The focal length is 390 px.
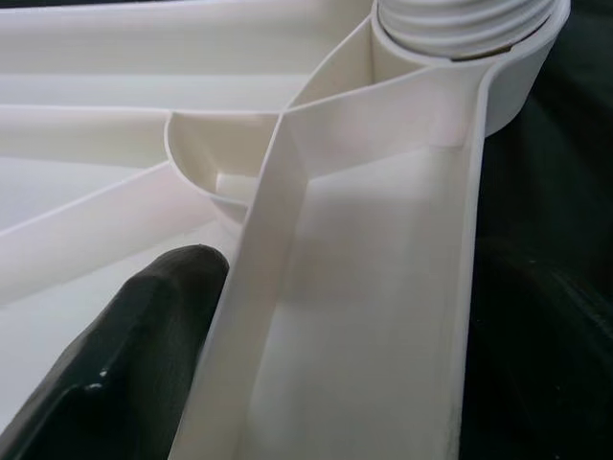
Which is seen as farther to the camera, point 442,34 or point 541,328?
point 442,34

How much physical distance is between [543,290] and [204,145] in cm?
9.9

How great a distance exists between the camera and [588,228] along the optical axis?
0.334 feet

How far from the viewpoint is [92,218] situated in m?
0.122

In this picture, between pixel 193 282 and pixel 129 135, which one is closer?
pixel 193 282

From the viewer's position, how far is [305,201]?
118mm

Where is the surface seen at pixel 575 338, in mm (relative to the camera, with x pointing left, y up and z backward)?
(-41, -17, -61)

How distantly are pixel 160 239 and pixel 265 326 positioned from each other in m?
0.048

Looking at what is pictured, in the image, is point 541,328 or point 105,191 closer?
point 541,328

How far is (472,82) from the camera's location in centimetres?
9.5

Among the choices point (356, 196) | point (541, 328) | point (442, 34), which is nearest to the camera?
point (541, 328)

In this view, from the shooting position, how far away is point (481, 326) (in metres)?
0.082

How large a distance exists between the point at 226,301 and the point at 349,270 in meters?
0.040

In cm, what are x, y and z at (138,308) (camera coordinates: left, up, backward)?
(2.8, -1.2, -6.3)

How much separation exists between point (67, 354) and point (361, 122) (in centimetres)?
8.8

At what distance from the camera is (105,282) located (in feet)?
0.435

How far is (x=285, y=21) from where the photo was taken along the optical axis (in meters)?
0.133

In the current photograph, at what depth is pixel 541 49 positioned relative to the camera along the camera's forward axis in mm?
92

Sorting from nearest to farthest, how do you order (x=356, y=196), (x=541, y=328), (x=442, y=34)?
(x=541, y=328) → (x=442, y=34) → (x=356, y=196)

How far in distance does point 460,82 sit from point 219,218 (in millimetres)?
80

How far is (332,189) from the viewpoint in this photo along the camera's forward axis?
12.0 centimetres

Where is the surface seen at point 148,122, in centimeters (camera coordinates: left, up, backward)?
(5.3, 3.6, -12.4)

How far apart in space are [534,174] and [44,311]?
0.551ft
